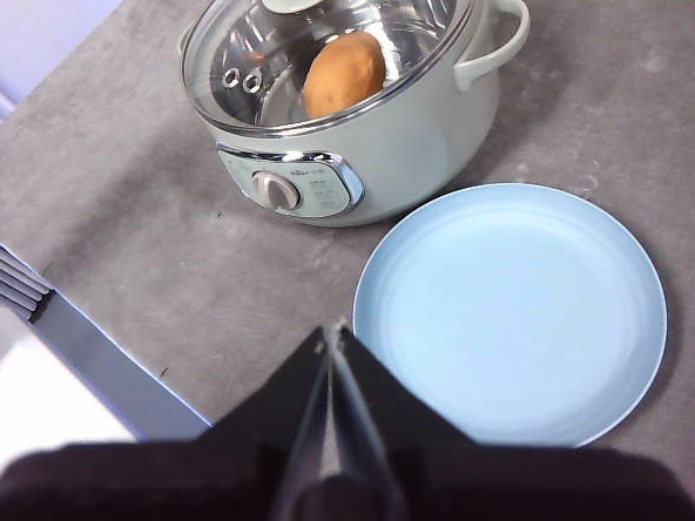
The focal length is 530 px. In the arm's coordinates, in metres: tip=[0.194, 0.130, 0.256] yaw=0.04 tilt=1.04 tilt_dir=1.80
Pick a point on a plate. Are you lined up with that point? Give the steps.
Plate: at (511, 303)
Spot straight below the gripper: (448, 512)
Gap right in the image ≈ 0.062 m
Gap up in the image ≈ 0.129 m
Image right, in the arm's axes = (cos(yaw), sin(yaw)) = (cos(0.04), sin(0.04)) = (0.999, 0.040)
Image up, in the arm's axes = (-sin(yaw), cos(yaw)) = (-0.040, 0.999)
Move = gap right × image right + gap up × image up = 0.062 × (0.999, 0.040) + 0.129 × (-0.040, 0.999) = (0.057, 0.131) m
New position = tip + move = (0.194, 0.130) + (0.057, 0.131) = (0.251, 0.261) m
Distance to move = √(0.057² + 0.131²) = 0.143 m
Lined up (within 0.02 m)? 0.143 ≥ 0.02, so no
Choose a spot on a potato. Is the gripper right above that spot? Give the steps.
Potato: at (346, 74)
Spot straight below the gripper: (448, 512)
Gap right in the image ≈ -0.030 m
Gap up in the image ≈ 0.293 m
Image right, in the arm's axes = (cos(yaw), sin(yaw)) = (cos(0.04), sin(0.04)) = (0.999, 0.040)
Image up, in the arm's axes = (-sin(yaw), cos(yaw)) = (-0.040, 0.999)
Move = gap right × image right + gap up × image up = -0.030 × (0.999, 0.040) + 0.293 × (-0.040, 0.999) = (-0.042, 0.292) m
New position = tip + move = (0.194, 0.130) + (-0.042, 0.292) = (0.152, 0.422) m
Distance to move = √((-0.042)² + 0.292²) = 0.295 m
Lined up (within 0.02 m)? 0.295 ≥ 0.02, so no
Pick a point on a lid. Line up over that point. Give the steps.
Lid: at (249, 54)
Spot straight below the gripper: (448, 512)
Gap right in the image ≈ -0.117 m
Gap up in the image ≈ 0.348 m
Image right, in the arm's axes = (cos(yaw), sin(yaw)) = (cos(0.04), sin(0.04)) = (0.999, 0.040)
Image up, in the arm's axes = (-sin(yaw), cos(yaw)) = (-0.040, 0.999)
Move = gap right × image right + gap up × image up = -0.117 × (0.999, 0.040) + 0.348 × (-0.040, 0.999) = (-0.131, 0.343) m
New position = tip + move = (0.194, 0.130) + (-0.131, 0.343) = (0.063, 0.473) m
Distance to move = √((-0.131)² + 0.343²) = 0.367 m
Lined up to begin with (within 0.02 m)? 0.367 ≥ 0.02, so no
